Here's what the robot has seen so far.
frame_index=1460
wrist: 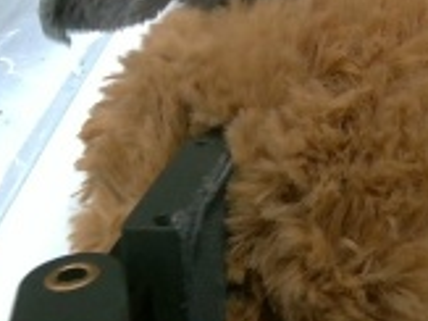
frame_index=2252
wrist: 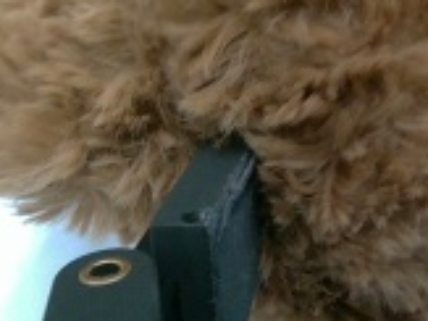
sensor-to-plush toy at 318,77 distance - 0.081 m.
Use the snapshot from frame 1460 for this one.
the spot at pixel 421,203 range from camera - 0.078 m.
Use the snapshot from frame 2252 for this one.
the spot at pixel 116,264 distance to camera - 0.071 m.
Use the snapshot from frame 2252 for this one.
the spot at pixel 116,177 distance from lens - 0.104 m.
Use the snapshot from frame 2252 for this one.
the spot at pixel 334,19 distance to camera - 0.082 m.
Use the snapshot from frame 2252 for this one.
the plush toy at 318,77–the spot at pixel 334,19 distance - 0.009 m.
